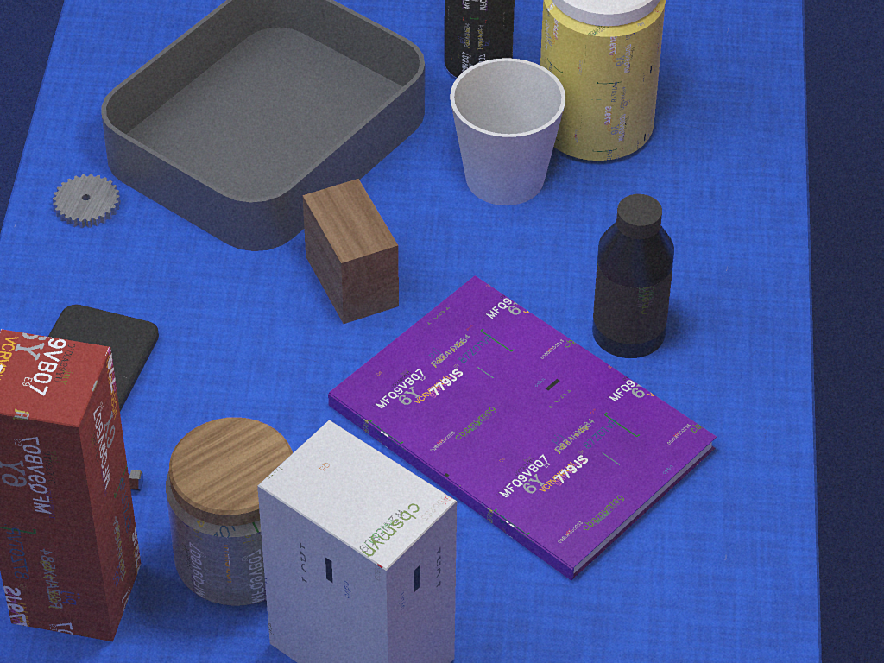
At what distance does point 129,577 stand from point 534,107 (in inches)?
19.14

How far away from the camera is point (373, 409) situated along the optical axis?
169.7cm

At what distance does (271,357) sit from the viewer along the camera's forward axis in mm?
1745

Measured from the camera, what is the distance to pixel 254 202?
177.7 centimetres

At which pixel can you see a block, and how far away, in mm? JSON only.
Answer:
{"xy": [351, 250], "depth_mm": 1728}

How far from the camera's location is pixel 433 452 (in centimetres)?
167.2

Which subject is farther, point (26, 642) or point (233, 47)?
point (233, 47)

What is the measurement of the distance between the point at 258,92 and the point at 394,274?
247mm

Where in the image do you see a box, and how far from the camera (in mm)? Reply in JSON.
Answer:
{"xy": [356, 557], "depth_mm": 1437}

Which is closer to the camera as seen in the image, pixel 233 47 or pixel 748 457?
pixel 748 457

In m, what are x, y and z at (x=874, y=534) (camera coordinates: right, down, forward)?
(0.440, 0.207, 2.545)

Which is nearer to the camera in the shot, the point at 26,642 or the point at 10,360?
the point at 10,360

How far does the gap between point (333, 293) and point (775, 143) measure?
37.0 cm

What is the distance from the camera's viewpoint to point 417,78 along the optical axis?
1863mm

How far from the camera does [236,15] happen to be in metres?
1.937

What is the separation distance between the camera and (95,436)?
146.5 centimetres

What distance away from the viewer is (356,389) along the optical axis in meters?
1.709

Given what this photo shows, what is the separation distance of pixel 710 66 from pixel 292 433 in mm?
484

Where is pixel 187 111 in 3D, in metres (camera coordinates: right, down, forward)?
(-0.194, -0.167, 1.907)
